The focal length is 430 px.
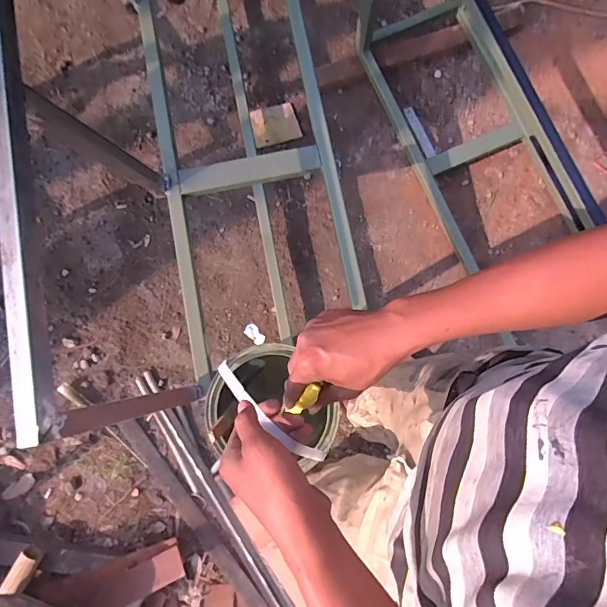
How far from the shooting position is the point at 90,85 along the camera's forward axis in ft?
4.852

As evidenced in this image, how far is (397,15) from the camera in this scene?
142.8 centimetres

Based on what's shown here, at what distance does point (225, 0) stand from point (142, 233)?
0.843m

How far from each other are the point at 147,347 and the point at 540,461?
1255 millimetres

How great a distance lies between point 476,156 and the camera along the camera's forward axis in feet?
4.477

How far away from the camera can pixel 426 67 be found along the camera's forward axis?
1.413 m

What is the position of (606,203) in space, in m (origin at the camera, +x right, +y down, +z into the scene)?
(0.946, -0.311, 1.329)

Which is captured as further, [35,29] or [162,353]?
[35,29]

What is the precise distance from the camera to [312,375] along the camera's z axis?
0.419 metres

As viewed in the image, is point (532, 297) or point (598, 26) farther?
point (598, 26)

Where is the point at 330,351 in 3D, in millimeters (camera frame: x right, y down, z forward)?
(26, 46, 412)

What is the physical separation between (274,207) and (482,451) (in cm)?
116.2

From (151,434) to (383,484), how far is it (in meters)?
0.918

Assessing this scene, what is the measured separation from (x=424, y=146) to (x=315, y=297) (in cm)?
61.0

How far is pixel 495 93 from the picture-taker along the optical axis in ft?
4.614

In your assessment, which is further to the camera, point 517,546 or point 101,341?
point 101,341

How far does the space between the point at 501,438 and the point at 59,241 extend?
56.87 inches

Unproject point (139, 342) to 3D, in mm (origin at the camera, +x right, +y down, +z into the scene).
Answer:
(-515, 123, 1342)

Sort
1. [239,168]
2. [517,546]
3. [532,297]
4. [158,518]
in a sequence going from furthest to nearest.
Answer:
1. [158,518]
2. [239,168]
3. [532,297]
4. [517,546]

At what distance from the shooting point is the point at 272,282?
1.342 metres

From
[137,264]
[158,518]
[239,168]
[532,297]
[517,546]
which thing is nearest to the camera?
[517,546]

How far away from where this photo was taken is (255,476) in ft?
1.136

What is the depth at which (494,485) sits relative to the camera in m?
0.296
